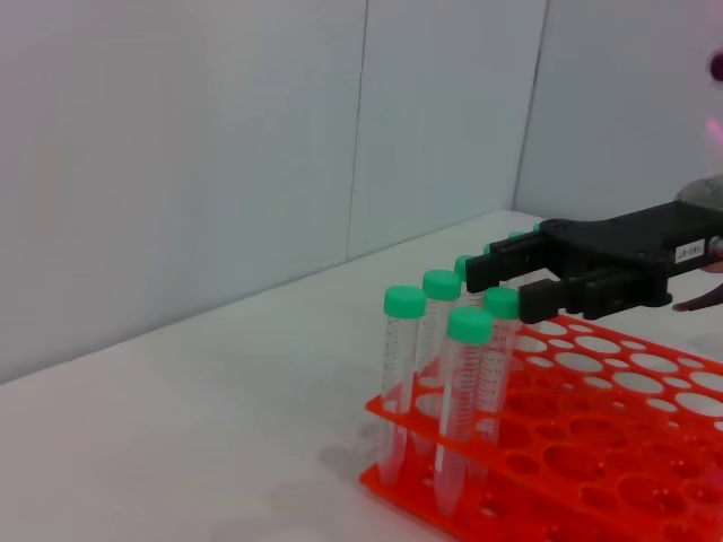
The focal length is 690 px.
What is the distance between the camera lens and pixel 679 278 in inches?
30.43

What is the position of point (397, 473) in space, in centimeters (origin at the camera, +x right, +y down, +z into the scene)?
(2.3, 10.7, 36.9)

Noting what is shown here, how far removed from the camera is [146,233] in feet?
1.69

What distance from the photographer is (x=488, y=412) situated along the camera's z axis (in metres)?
0.36

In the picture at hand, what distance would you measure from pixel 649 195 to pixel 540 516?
0.66 m

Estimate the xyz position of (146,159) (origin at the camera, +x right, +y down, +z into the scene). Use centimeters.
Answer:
(-14.9, -8.2, 49.6)

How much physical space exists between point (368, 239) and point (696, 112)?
441mm

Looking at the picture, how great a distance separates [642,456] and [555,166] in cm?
66.8

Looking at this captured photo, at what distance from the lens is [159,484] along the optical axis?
0.37m

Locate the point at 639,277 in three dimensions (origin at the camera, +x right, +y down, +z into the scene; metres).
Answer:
(0.134, 0.002, 0.326)

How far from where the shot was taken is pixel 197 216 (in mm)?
547

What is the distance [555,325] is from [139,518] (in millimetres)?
305

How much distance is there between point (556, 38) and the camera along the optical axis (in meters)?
0.91

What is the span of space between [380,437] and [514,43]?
2.127 ft

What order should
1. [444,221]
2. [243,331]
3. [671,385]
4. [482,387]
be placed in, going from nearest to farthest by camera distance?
1. [482,387]
2. [671,385]
3. [243,331]
4. [444,221]

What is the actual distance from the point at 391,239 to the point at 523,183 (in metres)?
0.30

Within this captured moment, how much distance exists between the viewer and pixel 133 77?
1.540 feet

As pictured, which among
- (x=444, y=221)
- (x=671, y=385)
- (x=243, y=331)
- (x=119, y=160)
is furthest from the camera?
(x=444, y=221)

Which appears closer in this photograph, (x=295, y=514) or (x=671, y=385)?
(x=295, y=514)

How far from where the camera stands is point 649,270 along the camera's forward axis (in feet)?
1.07

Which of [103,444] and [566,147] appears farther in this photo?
[566,147]

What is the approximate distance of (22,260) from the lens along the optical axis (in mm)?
447

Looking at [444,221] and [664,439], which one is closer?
[664,439]
